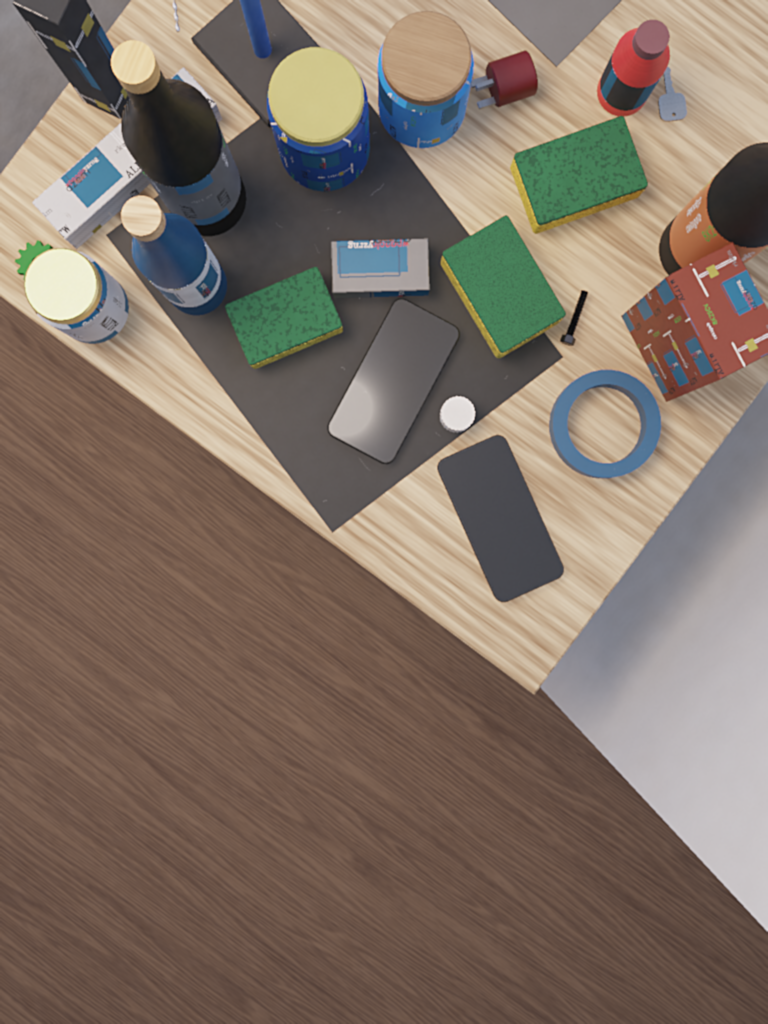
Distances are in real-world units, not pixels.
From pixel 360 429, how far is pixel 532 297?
20.6 cm

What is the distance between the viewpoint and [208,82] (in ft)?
3.329

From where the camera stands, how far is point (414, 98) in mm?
901

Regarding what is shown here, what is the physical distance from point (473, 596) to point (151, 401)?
0.370 m

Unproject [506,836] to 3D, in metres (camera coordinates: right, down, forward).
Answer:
(0.192, 0.508, 1.615)

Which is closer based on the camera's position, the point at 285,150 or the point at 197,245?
the point at 197,245

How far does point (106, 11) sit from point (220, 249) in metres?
0.565

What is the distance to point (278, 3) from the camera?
1.000 meters

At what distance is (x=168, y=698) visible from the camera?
5.304 ft

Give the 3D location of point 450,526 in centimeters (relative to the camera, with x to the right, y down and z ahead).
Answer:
(6.5, 1.4, 101.1)

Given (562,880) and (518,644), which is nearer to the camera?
(518,644)

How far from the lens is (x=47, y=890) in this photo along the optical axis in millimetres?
1615

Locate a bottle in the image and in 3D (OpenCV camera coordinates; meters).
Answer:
[174,257], at (-0.172, -0.209, 0.846)

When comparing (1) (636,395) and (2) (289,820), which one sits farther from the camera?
(2) (289,820)

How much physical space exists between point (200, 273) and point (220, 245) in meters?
0.130

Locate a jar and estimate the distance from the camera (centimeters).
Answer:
(76, 295), 90.8 centimeters

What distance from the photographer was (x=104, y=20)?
136.5cm

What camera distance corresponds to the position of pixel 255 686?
161.7cm

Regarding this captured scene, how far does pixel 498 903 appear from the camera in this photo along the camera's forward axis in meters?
1.614
